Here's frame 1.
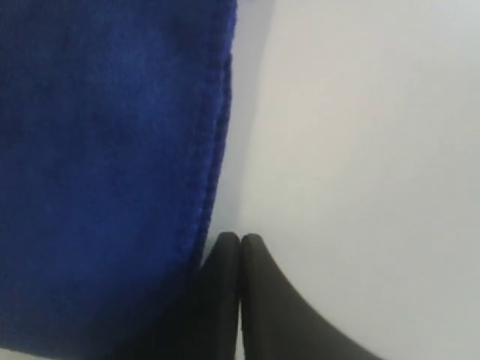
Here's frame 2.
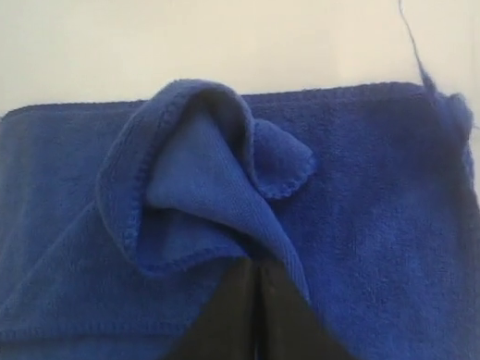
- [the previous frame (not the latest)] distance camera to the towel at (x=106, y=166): 11.8 centimetres
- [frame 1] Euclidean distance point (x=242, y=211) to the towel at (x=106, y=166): 4.9 centimetres
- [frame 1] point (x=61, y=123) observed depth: 11.7 centimetres
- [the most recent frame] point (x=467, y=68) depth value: 18.8 centimetres
